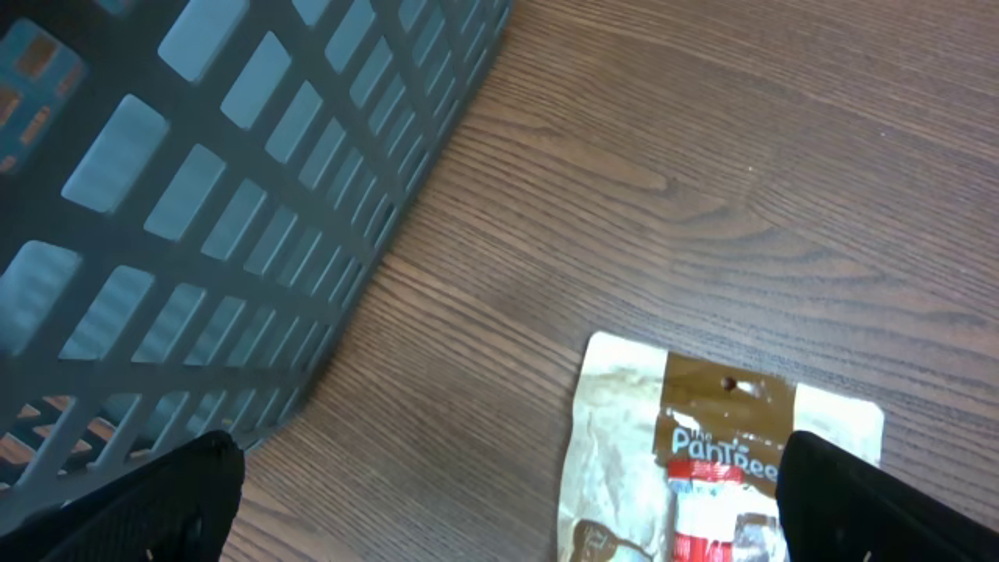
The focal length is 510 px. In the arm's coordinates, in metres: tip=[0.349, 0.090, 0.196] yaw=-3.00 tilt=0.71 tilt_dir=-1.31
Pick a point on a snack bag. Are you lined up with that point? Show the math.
Snack bag: pixel (684, 422)
Spot straight below the gripper: (533, 430)
Offset right in the image: about 0.082 m
Offset up in the image: about 0.006 m
Image right, in the arm's axes = (cos(yaw), sin(yaw)) = (cos(-3.00), sin(-3.00)) = (-0.990, -0.141)
Image up, in the arm's axes = (-sin(yaw), cos(yaw)) = (0.141, -0.990)
Move = offset right * image right + offset up * image up = 0.082 * (-0.990, -0.141) + 0.006 * (0.141, -0.990) = (-0.080, -0.018) m
Target = tip + move = (0.349, 0.090) + (-0.080, -0.018) = (0.269, 0.072) m
Length of the move = sqrt((-0.080)^2 + (-0.018)^2) = 0.082 m
Lined up (within 0.02 m)? 0.082 >= 0.02, so no
